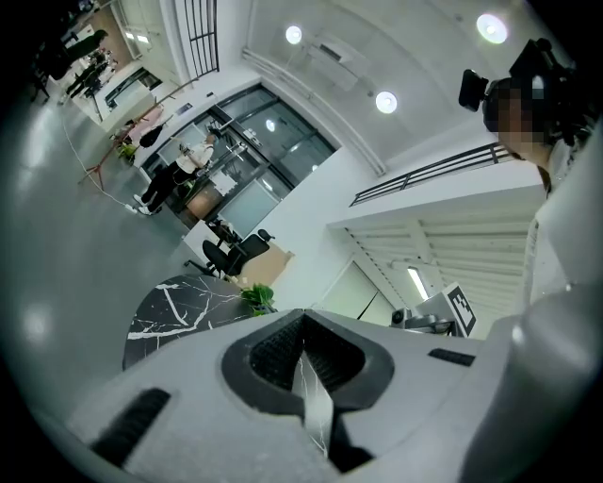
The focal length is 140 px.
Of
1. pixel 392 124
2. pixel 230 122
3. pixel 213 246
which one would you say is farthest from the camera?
pixel 230 122

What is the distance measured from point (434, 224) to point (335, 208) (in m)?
2.259

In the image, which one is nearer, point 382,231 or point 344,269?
point 382,231

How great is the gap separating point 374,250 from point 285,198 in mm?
2518

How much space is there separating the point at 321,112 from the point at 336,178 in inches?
83.46

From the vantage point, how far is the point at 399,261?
265.0 centimetres

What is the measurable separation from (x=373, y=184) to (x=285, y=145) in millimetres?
2721

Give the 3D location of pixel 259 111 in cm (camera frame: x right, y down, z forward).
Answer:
(-123.6, -373.7, 320.9)

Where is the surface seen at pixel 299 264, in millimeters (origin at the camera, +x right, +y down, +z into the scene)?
(-70, 557, 3244)

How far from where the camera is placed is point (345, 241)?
11.795 ft

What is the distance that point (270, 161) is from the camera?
333.0 centimetres

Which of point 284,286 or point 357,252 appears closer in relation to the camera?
point 284,286

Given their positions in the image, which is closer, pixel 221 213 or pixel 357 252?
pixel 221 213

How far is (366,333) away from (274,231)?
310.8 cm

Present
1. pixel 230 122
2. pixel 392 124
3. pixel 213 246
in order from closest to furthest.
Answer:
pixel 213 246 < pixel 392 124 < pixel 230 122

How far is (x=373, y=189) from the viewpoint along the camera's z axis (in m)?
3.194

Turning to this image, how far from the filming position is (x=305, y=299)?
3.289 metres

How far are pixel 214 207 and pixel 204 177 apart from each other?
2.626ft

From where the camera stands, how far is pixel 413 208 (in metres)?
1.503

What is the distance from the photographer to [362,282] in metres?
3.855

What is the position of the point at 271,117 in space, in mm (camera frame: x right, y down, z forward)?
(-877, -3557, 3318)

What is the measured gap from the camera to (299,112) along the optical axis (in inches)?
136.75

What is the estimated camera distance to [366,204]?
8.459 ft
